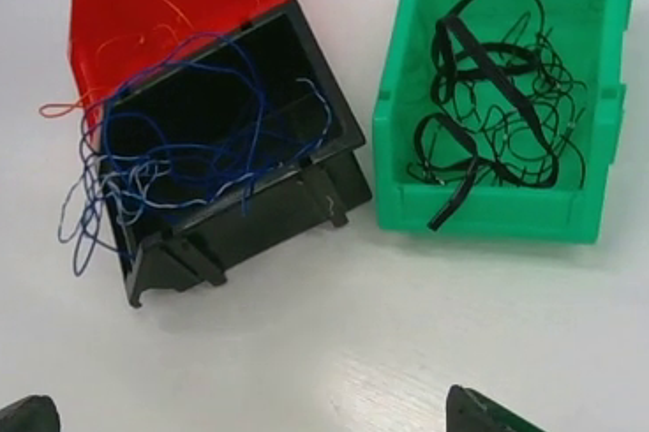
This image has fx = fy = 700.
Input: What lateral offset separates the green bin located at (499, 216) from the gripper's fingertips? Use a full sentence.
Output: The left/right gap between the gripper fingers and the green bin located at (499, 216) measures 130 mm right.
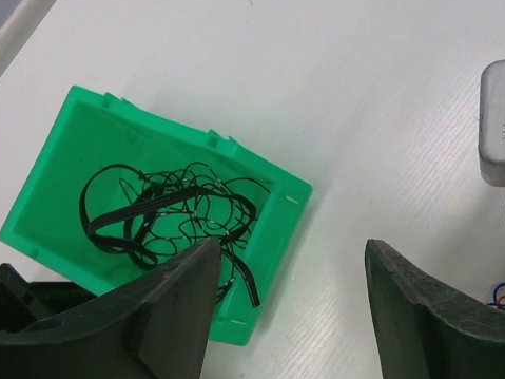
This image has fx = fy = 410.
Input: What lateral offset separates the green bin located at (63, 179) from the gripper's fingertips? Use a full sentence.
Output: The left/right gap between the gripper fingers and the green bin located at (63, 179) measures 171 mm left.
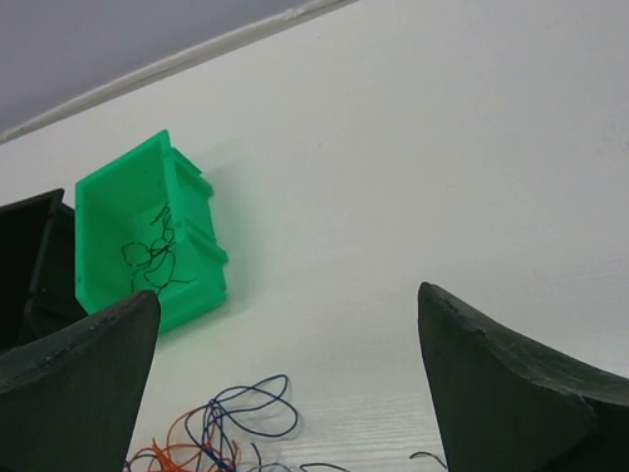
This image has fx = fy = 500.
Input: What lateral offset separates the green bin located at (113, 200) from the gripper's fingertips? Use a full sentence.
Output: The left/right gap between the gripper fingers and the green bin located at (113, 200) measures 201 mm left.
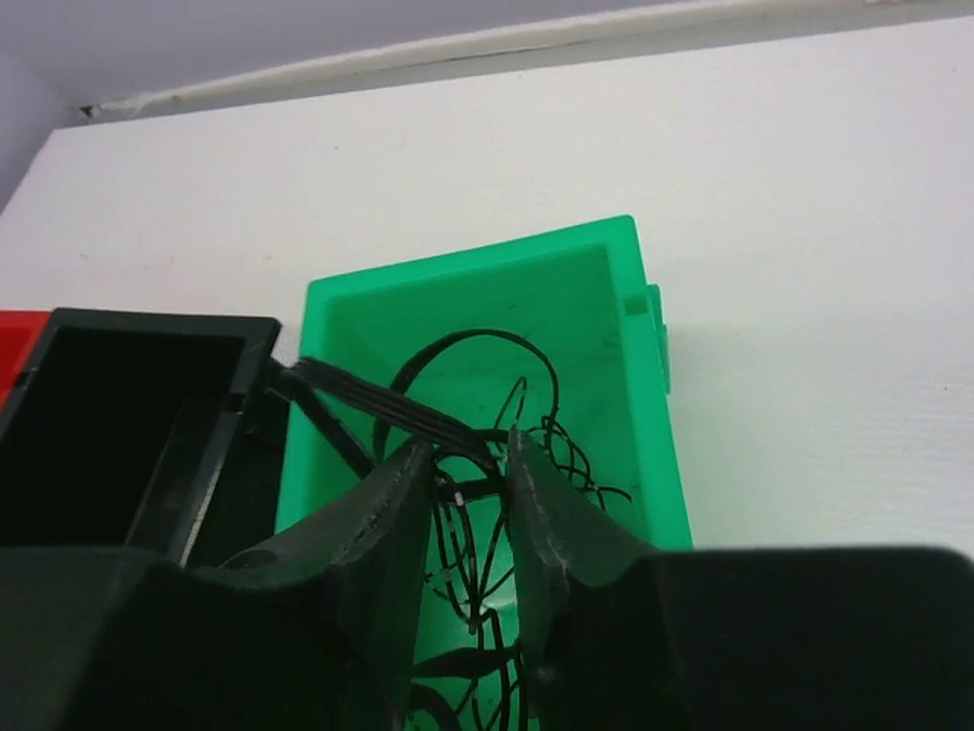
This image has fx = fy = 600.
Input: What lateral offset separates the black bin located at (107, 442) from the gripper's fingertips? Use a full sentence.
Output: The left/right gap between the gripper fingers and the black bin located at (107, 442) measures 173 mm left.
